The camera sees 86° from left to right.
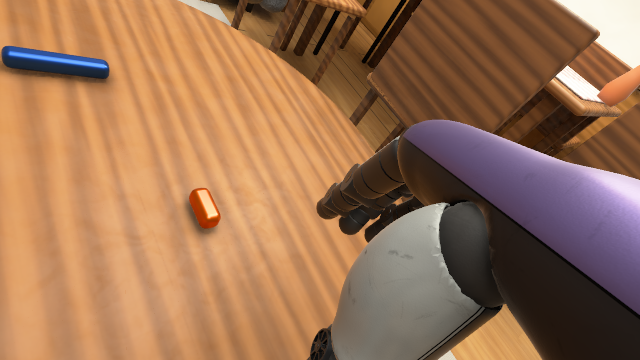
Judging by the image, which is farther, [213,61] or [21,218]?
[213,61]

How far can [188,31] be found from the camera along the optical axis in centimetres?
78.0

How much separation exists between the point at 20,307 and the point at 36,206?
4.62 inches

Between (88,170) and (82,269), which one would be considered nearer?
(82,269)

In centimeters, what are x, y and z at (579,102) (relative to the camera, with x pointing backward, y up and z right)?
(-104.8, 23.7, 79.5)

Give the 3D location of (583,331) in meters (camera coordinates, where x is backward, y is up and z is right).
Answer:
(-0.078, -0.034, 0.060)

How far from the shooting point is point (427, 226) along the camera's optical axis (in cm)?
12.7

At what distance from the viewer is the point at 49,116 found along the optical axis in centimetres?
47.0

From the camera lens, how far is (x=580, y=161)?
1.231 meters

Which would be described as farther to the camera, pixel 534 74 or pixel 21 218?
pixel 534 74

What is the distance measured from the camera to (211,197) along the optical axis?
481 mm

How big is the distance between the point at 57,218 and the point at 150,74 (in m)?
0.332

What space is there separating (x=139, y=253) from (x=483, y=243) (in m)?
0.407

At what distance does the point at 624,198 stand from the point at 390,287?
0.244 ft

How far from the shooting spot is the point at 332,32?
2.608 meters

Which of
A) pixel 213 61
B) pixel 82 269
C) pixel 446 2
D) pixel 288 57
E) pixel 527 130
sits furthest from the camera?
pixel 288 57

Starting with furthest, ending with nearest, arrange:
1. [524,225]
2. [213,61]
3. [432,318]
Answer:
[213,61] > [432,318] > [524,225]

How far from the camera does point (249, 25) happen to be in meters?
1.994

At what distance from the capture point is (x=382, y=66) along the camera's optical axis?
106.3cm

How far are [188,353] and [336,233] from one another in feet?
0.975

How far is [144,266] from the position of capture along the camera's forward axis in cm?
40.3

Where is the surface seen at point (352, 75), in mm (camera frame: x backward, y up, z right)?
(-2257, 690, 214)

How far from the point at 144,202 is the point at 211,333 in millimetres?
193
